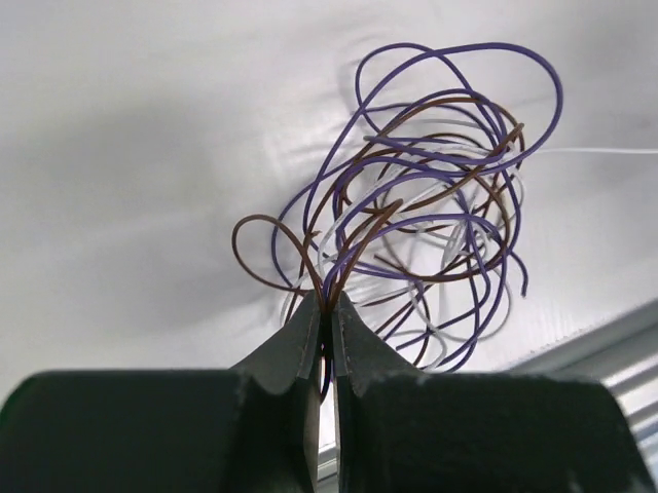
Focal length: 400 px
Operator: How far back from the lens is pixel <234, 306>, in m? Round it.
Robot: Looks like 0.20 m.
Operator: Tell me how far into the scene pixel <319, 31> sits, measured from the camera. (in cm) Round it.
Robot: I'd estimate 18 cm.
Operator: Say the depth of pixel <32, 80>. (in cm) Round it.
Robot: Roughly 16 cm.
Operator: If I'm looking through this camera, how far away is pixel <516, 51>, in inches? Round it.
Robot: It's about 8 in away.
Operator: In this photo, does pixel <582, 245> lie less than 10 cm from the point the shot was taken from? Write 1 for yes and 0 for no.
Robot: 0
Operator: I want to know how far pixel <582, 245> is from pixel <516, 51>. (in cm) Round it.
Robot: Straight line: 11 cm.
